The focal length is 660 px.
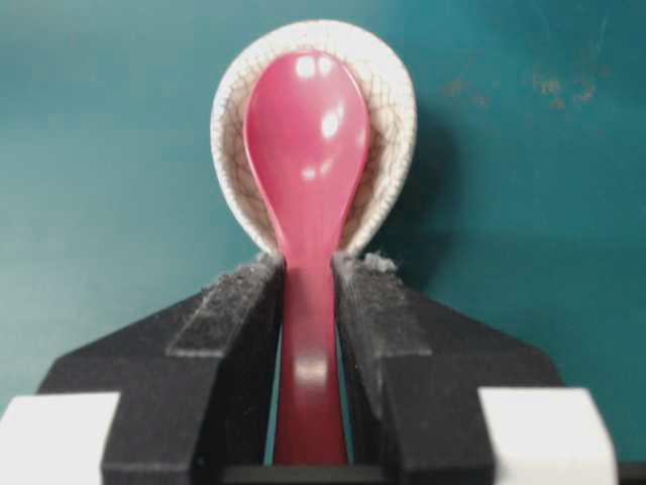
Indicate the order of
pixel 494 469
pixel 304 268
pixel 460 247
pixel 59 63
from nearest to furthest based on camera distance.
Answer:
1. pixel 494 469
2. pixel 304 268
3. pixel 460 247
4. pixel 59 63

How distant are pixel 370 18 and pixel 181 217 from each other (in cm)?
10.5

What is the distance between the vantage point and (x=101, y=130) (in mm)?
234

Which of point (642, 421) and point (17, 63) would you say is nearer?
point (642, 421)

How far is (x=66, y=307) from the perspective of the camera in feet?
0.681

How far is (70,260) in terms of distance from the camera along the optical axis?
214 millimetres

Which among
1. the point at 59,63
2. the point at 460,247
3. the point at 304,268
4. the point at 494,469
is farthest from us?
the point at 59,63

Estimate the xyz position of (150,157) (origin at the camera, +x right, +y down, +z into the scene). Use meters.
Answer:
(-0.058, -0.033, 0.228)

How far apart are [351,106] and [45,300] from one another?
0.374 feet

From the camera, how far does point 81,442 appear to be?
7.2cm

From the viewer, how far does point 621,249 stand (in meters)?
0.201

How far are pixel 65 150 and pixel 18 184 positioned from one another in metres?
0.020

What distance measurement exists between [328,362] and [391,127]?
80mm

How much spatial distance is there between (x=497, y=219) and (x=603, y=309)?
41 millimetres

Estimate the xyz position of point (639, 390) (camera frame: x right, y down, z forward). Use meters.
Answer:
(0.089, 0.039, 0.182)

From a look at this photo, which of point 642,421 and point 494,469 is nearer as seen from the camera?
point 494,469

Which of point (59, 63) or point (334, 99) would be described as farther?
point (59, 63)

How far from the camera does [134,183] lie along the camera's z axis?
0.224 meters

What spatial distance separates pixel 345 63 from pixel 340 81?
0.011 metres

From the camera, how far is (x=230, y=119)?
0.200 m

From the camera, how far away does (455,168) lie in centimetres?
21.7

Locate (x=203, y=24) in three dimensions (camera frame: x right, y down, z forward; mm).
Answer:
(-45, -87, 253)

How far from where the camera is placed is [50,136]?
0.234 meters
